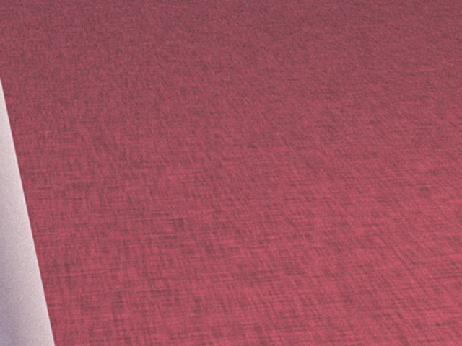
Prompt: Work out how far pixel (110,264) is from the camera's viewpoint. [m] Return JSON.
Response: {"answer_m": 1.36}

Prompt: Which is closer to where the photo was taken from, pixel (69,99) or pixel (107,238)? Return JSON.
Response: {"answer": "pixel (107,238)"}

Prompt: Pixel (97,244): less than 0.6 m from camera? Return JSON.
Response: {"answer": false}

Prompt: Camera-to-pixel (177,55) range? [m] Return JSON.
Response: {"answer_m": 2.32}

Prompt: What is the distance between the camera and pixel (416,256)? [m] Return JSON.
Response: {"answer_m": 1.39}

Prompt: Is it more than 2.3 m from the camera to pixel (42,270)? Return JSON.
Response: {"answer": false}

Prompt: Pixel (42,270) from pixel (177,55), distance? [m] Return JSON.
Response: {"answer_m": 1.04}

